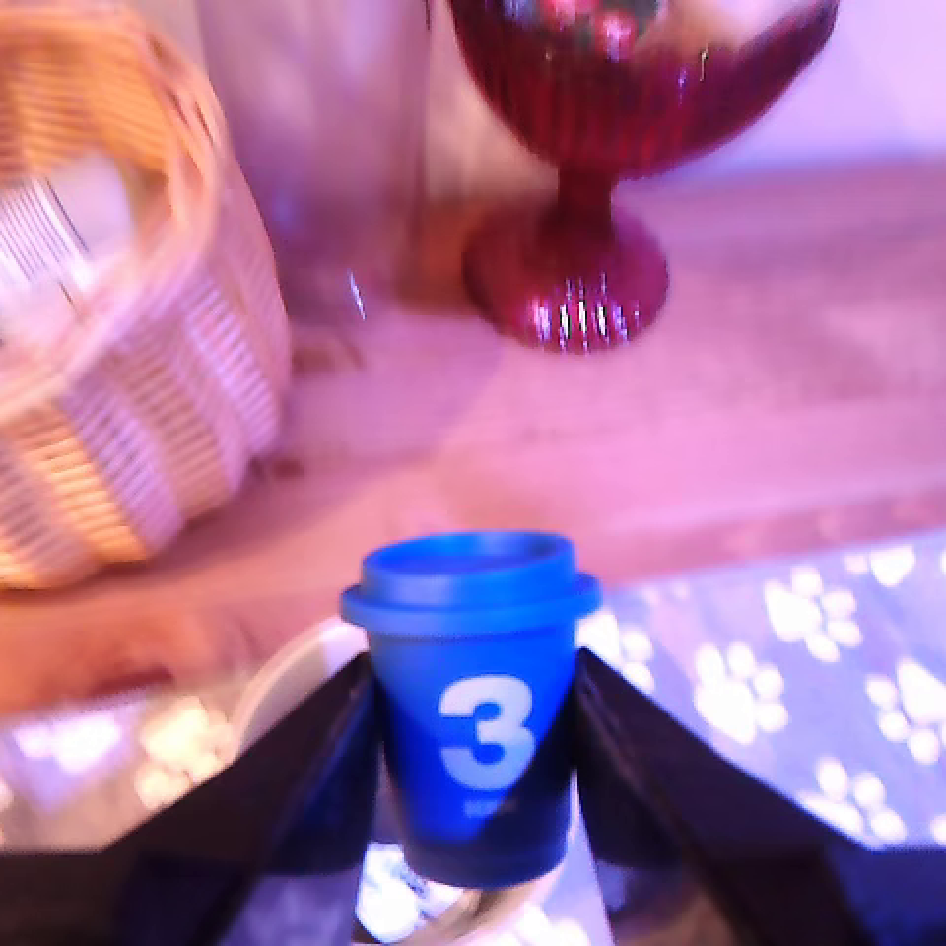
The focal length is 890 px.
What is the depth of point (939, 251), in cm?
41.7
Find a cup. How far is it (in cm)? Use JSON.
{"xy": [466, 615], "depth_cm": 10.3}
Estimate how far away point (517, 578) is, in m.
0.108
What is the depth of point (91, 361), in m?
0.219
